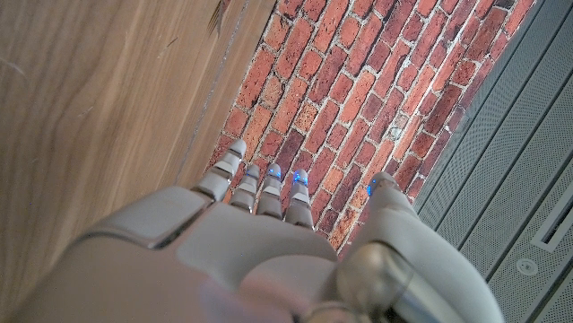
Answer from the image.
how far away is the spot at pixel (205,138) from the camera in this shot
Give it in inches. about 20.9 inches
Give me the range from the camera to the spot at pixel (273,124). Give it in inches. about 27.4 inches
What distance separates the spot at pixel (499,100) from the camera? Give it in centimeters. about 139.1 centimeters
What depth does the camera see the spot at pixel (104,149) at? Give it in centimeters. about 19.5 centimeters
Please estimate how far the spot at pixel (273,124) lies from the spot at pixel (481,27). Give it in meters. about 0.856 meters
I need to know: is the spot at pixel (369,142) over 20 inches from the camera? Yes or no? yes
